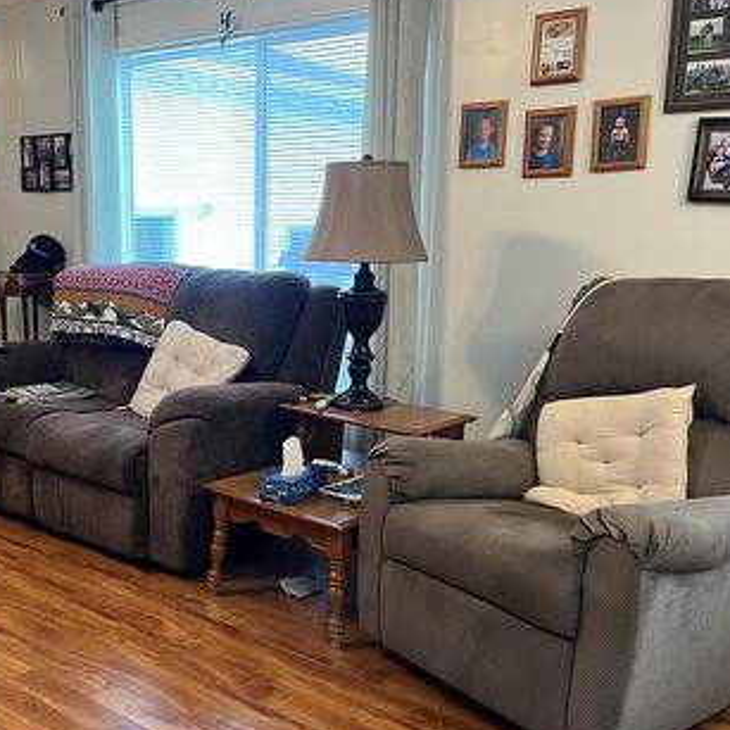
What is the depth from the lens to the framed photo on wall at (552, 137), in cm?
288.7
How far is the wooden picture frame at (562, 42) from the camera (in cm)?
282.0
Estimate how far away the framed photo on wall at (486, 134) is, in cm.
304.5
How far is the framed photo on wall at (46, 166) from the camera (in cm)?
466.0
